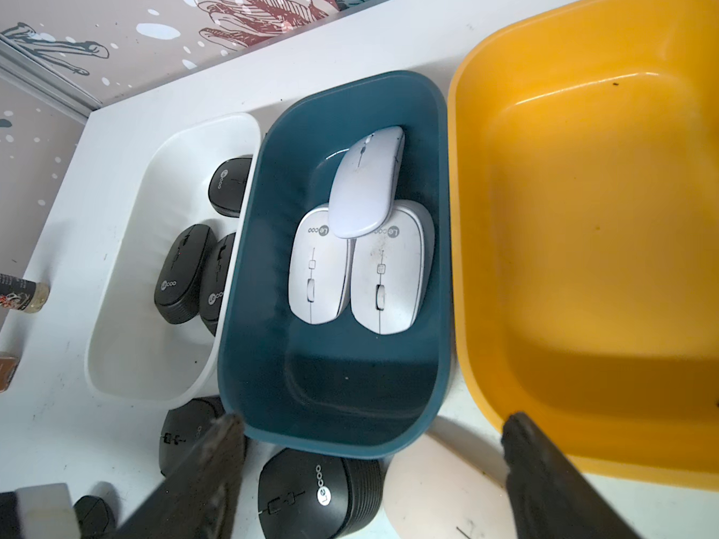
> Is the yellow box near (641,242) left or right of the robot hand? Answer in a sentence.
I'd say right.
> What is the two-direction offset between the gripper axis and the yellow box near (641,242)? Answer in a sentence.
Move the gripper 167 mm to the right and 22 mm down.
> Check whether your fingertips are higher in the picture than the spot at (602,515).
Yes.
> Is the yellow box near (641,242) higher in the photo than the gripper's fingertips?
Yes.
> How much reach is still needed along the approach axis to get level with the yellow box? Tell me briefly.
138 mm along the approach axis.
